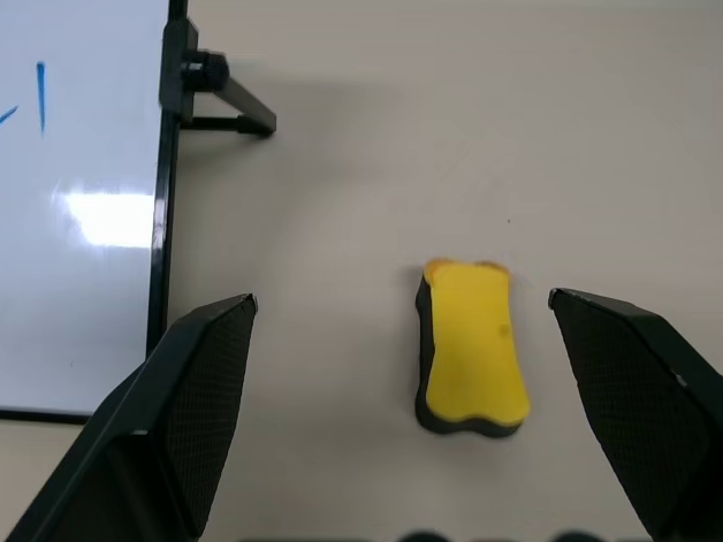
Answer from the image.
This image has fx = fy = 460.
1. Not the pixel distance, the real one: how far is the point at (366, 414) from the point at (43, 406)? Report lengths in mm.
Approx. 116 millimeters
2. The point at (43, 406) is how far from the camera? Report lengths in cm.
Approx. 15.7 centimeters
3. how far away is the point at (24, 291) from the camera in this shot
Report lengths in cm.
Approx. 15.8 centimeters
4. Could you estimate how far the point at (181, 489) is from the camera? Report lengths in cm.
Approx. 6.3 centimeters
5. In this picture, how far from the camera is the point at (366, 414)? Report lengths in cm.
Approx. 17.3 centimeters
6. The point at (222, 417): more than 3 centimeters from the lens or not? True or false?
True
